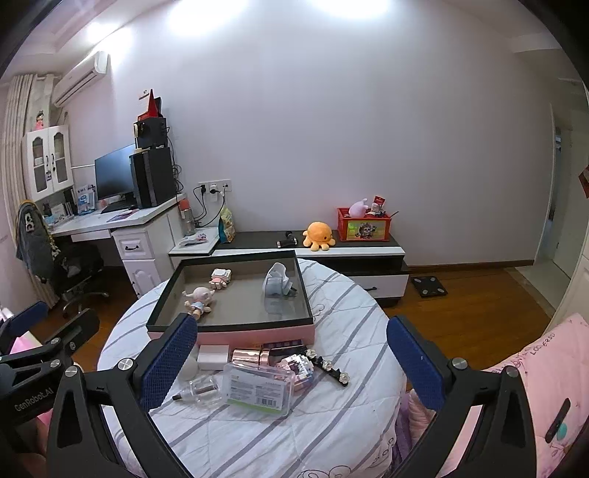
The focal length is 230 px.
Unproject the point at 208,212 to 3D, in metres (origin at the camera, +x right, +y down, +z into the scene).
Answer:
(-0.599, -0.290, 1.567)

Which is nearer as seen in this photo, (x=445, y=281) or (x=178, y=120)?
(x=178, y=120)

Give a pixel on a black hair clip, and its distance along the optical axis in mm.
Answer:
[329, 365], 291 mm

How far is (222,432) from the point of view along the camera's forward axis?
0.687ft

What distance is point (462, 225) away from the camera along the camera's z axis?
152.7 cm

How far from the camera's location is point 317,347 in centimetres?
34.4

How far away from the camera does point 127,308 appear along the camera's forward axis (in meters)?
1.432

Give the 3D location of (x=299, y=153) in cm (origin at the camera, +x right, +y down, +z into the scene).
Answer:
(5.7, -64.6, 138.5)

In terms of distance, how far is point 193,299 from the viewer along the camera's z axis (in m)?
0.418

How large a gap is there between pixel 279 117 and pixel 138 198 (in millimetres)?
1040

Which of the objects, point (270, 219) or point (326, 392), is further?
point (270, 219)

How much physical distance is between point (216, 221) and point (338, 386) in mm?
1514

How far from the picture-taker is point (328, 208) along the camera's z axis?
1.545 meters

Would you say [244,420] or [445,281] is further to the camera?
[445,281]

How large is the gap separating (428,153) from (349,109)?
659 millimetres

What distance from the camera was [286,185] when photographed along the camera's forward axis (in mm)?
1485

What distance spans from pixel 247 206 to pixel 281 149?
0.462m

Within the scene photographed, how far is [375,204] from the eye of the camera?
1457 mm
